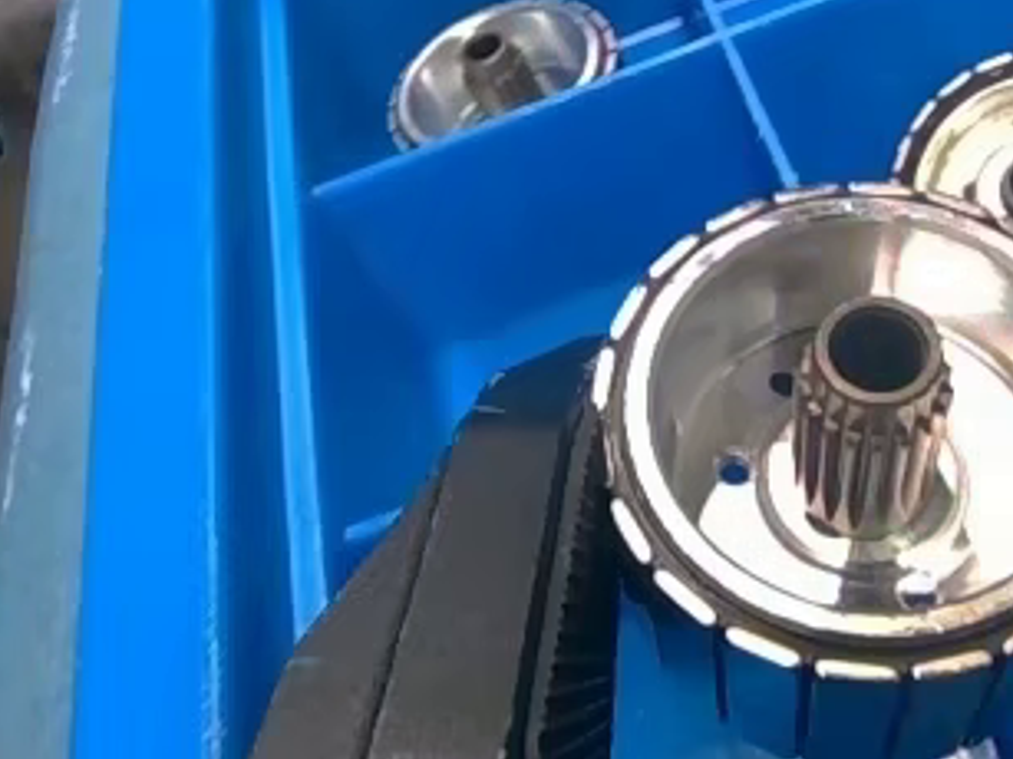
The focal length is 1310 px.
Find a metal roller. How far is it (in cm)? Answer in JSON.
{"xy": [866, 430], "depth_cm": 7.9}
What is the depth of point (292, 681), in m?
0.064
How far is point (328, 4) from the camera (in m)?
0.191
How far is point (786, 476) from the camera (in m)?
0.085
